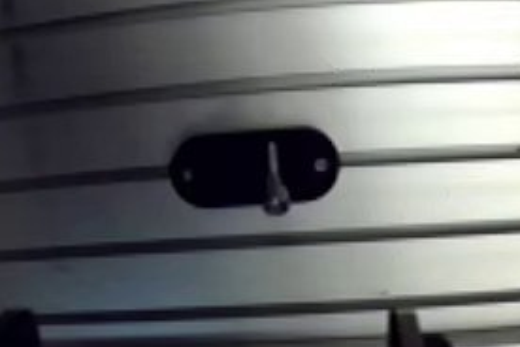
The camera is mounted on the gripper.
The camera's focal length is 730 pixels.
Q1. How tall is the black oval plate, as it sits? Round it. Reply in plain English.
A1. I'd say 2 centimetres.

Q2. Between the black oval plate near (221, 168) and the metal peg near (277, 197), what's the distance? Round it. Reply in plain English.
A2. Somewhere around 5 centimetres.

